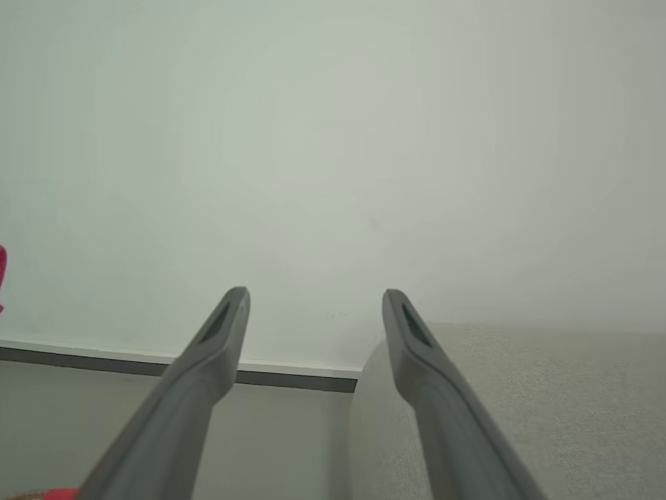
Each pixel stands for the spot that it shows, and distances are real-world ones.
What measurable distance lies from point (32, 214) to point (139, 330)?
33.3 centimetres

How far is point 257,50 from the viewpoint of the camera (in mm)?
603

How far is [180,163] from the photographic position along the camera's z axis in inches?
25.81

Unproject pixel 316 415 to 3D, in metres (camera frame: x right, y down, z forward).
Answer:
(-0.039, 0.373, 0.732)

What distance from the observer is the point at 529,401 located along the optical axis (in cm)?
32.7

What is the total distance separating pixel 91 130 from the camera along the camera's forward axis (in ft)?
2.085

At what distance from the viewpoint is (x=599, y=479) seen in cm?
24.4

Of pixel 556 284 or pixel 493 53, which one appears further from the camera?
pixel 556 284

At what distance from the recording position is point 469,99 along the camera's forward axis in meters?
0.624

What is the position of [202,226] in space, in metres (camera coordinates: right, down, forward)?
(-0.270, -0.049, 0.692)

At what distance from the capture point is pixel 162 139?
2.106 feet

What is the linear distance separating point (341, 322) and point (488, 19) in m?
0.623

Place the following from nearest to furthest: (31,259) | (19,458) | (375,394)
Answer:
1. (375,394)
2. (19,458)
3. (31,259)

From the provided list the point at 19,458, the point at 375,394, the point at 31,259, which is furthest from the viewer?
the point at 31,259

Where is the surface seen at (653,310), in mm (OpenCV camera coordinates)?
(713, 134, 741)

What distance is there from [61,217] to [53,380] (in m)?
0.402

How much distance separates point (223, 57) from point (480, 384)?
64.6cm

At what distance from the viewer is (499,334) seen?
17.79 inches

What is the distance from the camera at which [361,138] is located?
25.37 inches

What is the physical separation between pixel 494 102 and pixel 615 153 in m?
0.254

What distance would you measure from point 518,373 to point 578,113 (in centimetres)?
51.6
